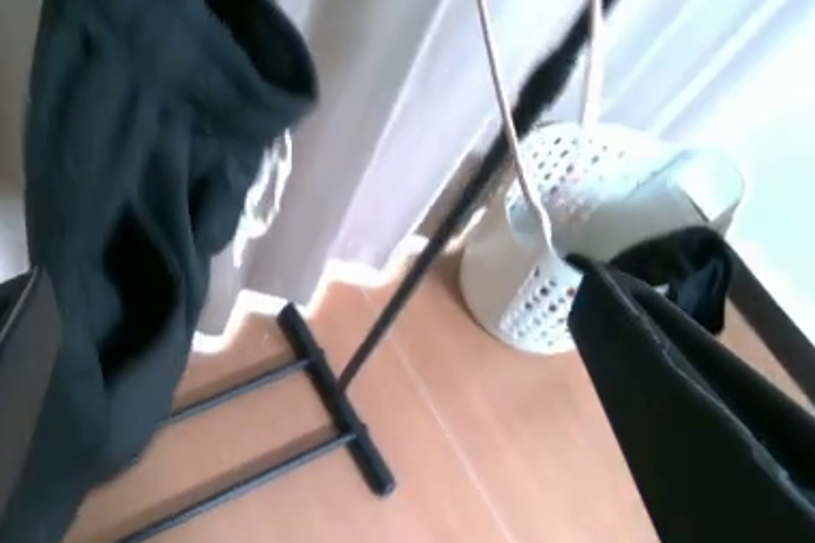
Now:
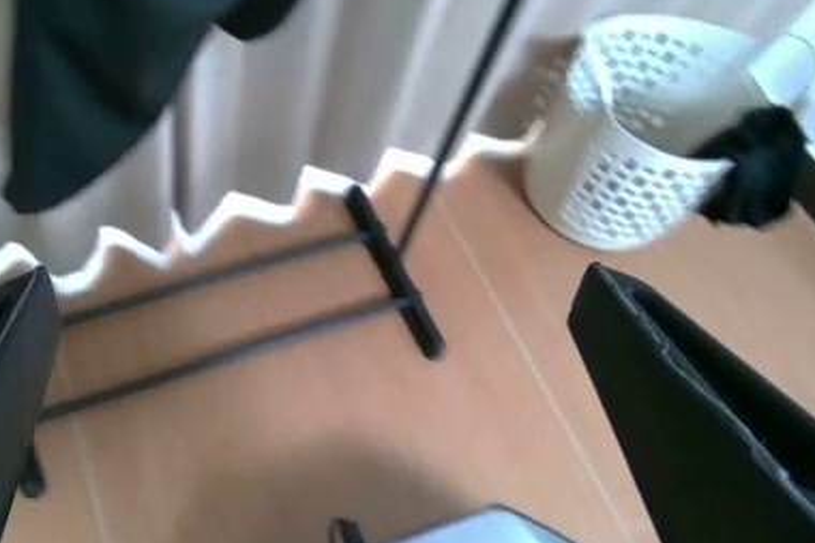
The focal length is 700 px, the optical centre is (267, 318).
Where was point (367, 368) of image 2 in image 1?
[317, 513]
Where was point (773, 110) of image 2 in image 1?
[699, 229]
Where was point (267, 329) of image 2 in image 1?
[208, 479]
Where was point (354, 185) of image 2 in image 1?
[289, 304]
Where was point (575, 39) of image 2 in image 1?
[507, 154]
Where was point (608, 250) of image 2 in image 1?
[546, 353]
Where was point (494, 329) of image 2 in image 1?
[442, 454]
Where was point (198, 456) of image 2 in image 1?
out of view
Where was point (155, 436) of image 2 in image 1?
out of view
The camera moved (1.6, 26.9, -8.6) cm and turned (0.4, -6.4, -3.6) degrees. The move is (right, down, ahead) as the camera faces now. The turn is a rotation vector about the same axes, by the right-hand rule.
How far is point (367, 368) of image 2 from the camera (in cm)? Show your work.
Match in image 1: (317, 513)
Lens distortion: small
Without the rotation = (317, 513) rotated by (-0.4, 6.4, 3.6) degrees = (384, 526)
Parallax in y = 526 - 368 = 158 px
Pixels from centre = 526 - 318 = 208 px
Depth = (focal length × move down - pixels from centre × move ahead) / parallax = (700 × 26.9 - 208 × (-8.6)) / 158 = (18830 - (-1788.8)) / 158 = 20618.8 / 158 = 130.5 cm
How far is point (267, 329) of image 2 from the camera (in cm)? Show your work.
Match in image 1: (208, 479)
Lens distortion: small
Without the rotation = (208, 479) rotated by (-0.4, 6.4, 3.6) degrees = (276, 482)
Parallax in y = 482 - 329 = 153 px
Pixels from centre = 482 - 318 = 164 px
Depth = (focal length × move down - pixels from centre × move ahead) / parallax = (700 × 26.9 - 164 × (-8.6)) / 153 = (18830 - (-1410.4)) / 153 = 20240.4 / 153 = 132.3 cm
